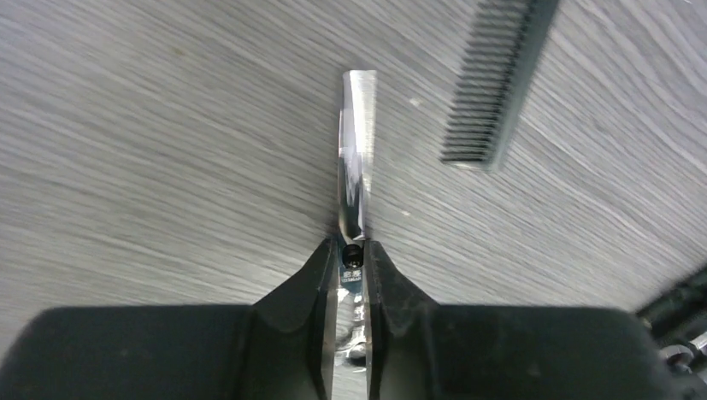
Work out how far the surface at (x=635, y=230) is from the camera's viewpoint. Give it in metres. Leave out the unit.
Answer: 0.178
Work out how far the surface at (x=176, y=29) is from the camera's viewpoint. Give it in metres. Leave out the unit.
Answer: 0.101
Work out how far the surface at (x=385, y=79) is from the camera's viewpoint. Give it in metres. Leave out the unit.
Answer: 0.119
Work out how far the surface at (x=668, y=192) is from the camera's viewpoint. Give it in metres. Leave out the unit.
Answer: 0.168
